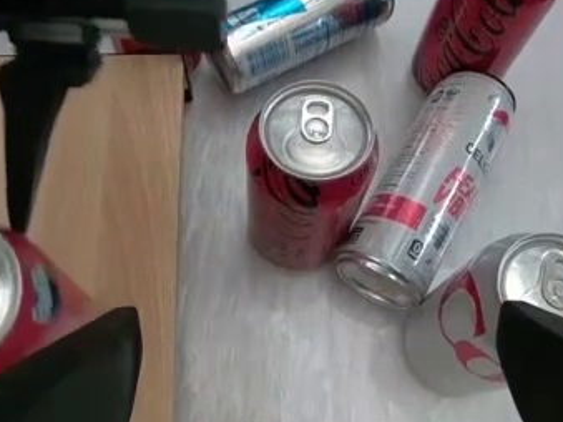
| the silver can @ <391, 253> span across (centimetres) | 5.3 |
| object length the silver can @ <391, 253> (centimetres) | 16.2 |
